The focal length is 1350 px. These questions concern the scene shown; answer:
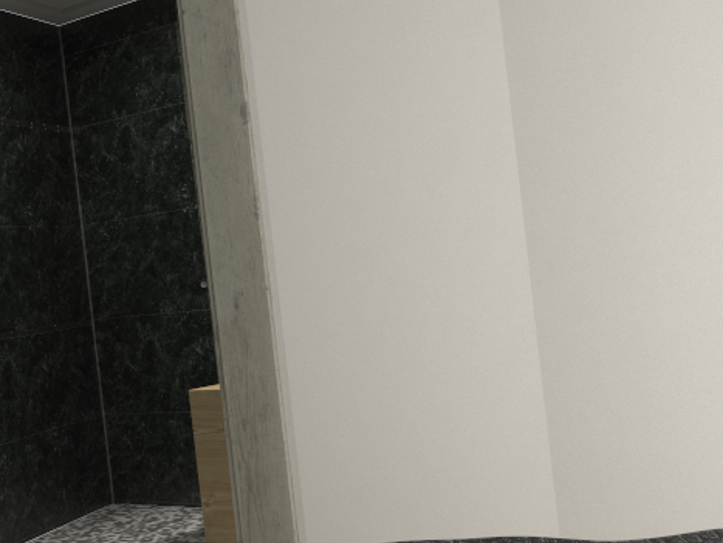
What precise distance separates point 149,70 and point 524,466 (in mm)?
4298

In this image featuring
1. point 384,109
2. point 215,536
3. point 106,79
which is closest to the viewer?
point 384,109

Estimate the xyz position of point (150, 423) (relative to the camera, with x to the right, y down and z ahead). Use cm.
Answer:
(-118, 85, 765)

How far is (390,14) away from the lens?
3.83m

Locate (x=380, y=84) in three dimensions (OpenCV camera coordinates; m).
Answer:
(0.06, -0.53, 3.85)

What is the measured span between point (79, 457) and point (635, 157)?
483 centimetres

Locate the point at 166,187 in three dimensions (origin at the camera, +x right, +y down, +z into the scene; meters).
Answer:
(-1.06, -0.46, 7.40)

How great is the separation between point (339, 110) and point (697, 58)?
1.02m

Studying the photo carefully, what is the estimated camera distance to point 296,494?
156 inches

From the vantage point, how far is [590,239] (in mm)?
3669

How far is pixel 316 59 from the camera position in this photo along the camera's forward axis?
390 cm

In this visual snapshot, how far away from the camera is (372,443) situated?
390 centimetres

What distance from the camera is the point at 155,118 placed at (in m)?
7.41

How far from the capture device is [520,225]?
12.3 ft

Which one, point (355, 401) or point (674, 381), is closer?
point (674, 381)

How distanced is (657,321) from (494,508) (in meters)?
0.71

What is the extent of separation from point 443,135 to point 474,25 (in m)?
0.32

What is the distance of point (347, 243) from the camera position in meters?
3.89

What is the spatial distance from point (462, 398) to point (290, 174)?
816 millimetres

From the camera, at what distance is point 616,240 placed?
3.64 meters

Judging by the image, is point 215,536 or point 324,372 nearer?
point 324,372

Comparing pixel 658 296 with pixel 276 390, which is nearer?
pixel 658 296

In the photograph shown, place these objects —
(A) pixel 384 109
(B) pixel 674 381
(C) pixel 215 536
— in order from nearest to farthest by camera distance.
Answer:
(B) pixel 674 381
(A) pixel 384 109
(C) pixel 215 536
